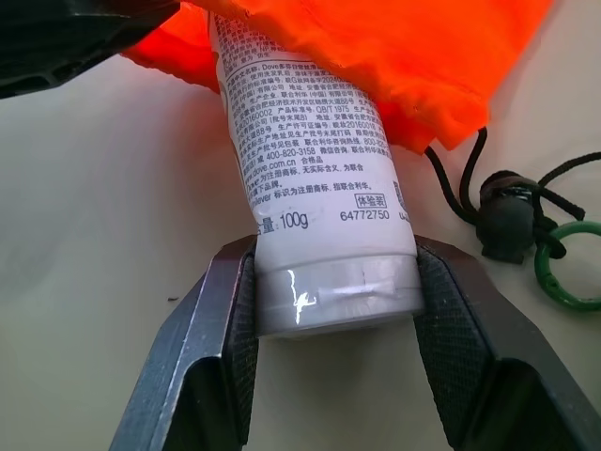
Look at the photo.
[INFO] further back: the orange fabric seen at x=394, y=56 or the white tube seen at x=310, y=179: the orange fabric
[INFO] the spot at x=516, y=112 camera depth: 12 centimetres
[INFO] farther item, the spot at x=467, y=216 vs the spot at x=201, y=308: the spot at x=467, y=216
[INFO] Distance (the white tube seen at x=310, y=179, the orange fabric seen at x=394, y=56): 5 centimetres
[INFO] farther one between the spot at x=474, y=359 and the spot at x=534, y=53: the spot at x=534, y=53
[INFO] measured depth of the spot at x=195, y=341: 6 centimetres
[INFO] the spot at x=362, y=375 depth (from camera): 8 centimetres
